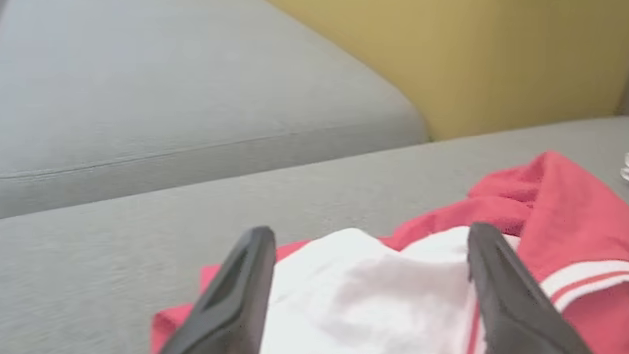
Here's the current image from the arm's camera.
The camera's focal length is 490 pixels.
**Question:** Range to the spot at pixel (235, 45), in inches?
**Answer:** Its depth is about 30.4 in.

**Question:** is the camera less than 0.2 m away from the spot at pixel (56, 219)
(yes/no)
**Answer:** No.

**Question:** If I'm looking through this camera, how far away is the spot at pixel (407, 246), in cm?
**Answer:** I'd estimate 25.5 cm.

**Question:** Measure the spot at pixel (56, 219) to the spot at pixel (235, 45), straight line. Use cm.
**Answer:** My estimate is 47.2 cm.

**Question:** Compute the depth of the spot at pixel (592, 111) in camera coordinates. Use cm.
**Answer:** It's roughly 72.1 cm from the lens.

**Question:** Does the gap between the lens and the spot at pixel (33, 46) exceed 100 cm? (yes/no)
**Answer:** No.

